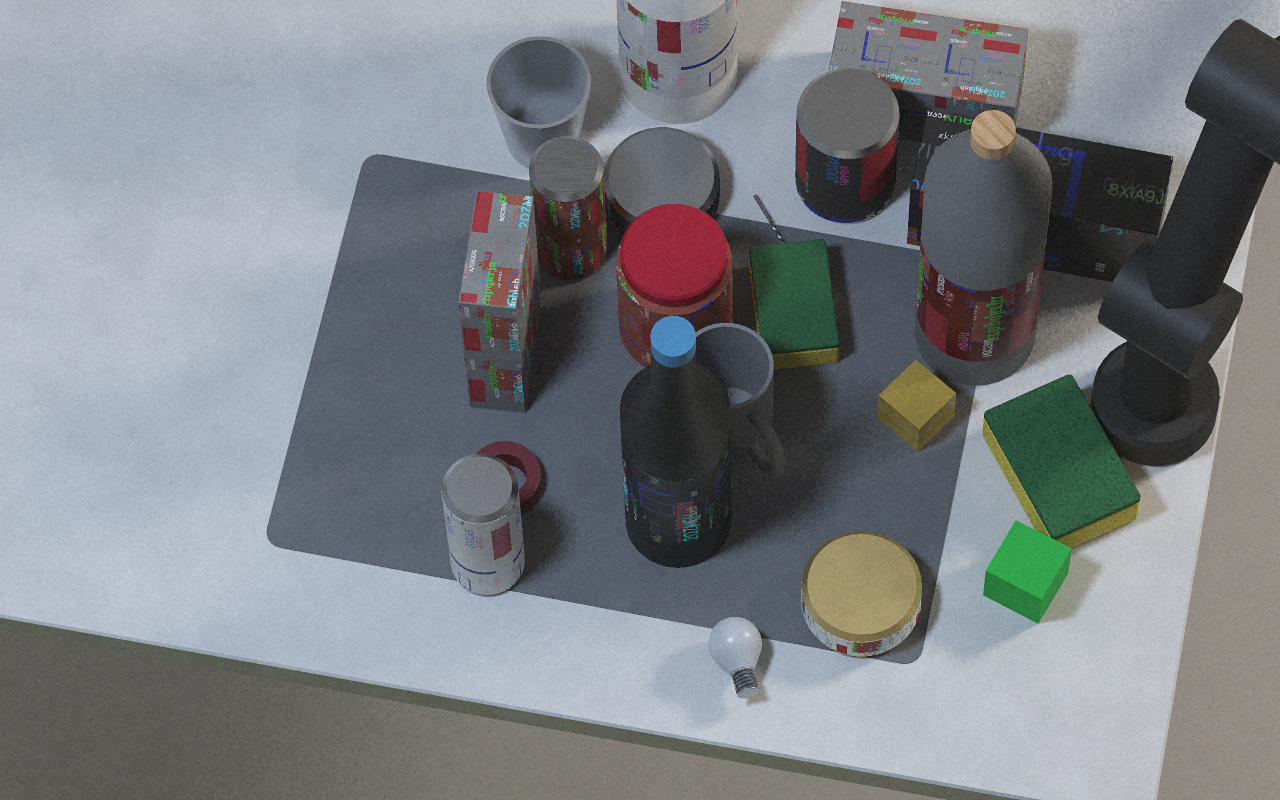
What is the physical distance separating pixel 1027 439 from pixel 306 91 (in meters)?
0.610

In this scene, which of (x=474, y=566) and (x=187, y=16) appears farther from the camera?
(x=187, y=16)

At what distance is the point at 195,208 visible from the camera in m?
3.882

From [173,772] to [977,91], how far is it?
116.9 cm

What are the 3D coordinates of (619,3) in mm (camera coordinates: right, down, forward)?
(-15, -286, 3798)

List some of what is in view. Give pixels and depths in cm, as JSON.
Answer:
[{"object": "cube", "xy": [1027, 571], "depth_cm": 369.8}, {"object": "cup", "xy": [538, 93], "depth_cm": 389.2}]

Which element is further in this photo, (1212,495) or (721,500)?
(1212,495)

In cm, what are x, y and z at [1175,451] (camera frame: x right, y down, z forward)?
(38.2, 3.7, 375.7)

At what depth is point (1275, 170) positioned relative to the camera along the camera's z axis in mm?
4854

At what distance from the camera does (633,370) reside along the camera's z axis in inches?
150.34

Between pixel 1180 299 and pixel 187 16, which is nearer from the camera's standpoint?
pixel 1180 299

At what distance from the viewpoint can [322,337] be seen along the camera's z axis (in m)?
3.834

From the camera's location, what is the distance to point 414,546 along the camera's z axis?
12.344 ft

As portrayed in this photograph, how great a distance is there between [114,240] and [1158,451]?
2.563ft

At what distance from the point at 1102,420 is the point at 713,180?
0.338 meters

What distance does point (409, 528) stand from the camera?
3769mm

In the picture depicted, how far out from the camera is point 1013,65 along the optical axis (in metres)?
3.834

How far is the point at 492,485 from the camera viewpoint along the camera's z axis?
3.635 m
